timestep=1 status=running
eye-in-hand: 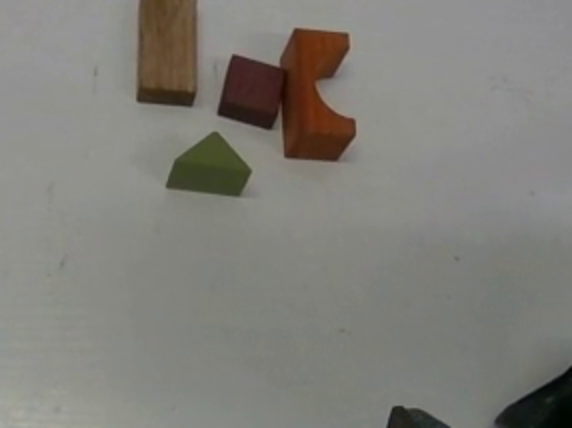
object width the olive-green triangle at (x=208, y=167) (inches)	1.4
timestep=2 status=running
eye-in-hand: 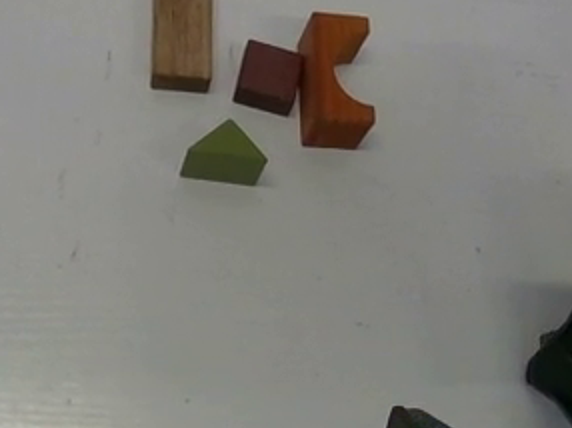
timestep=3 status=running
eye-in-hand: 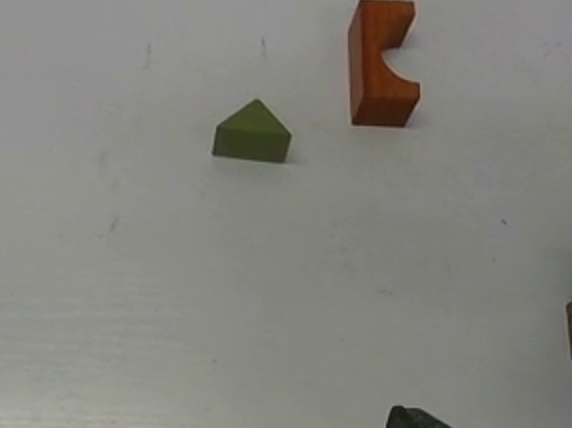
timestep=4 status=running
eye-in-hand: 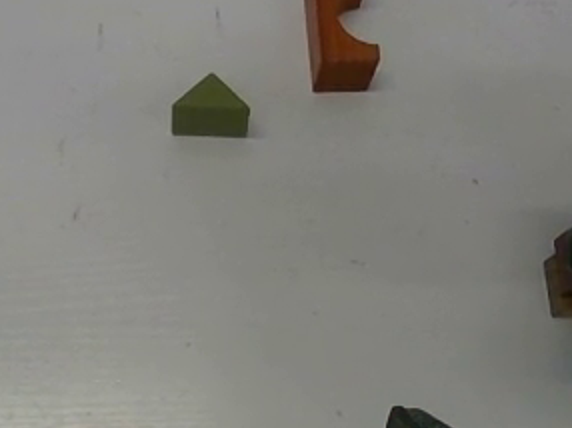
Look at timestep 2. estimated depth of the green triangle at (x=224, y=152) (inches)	14.3
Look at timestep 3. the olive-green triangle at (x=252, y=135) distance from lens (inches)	15.5
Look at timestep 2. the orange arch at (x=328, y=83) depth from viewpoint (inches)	15.0
